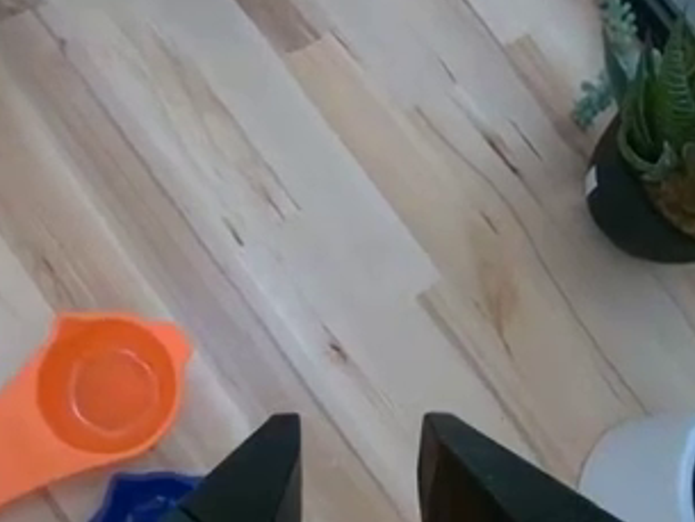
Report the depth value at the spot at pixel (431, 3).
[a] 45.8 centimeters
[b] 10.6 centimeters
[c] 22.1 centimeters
[a] 45.8 centimeters
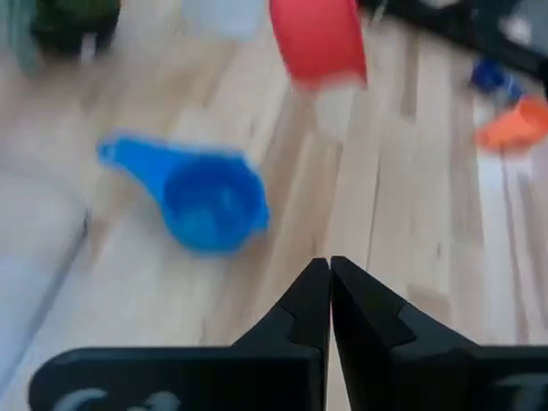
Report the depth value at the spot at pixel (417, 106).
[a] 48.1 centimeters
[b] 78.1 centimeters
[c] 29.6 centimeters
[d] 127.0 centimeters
[a] 48.1 centimeters
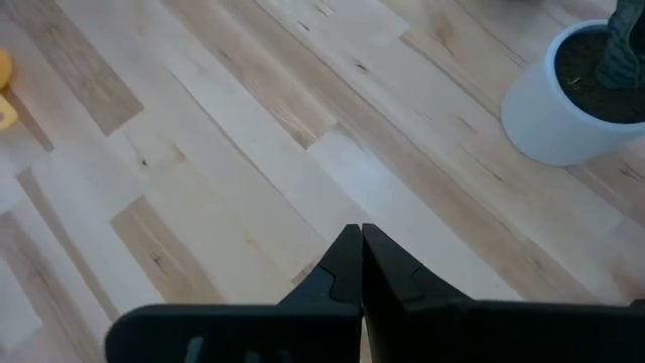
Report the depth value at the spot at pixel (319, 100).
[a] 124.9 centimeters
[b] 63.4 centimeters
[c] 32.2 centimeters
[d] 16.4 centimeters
[c] 32.2 centimeters
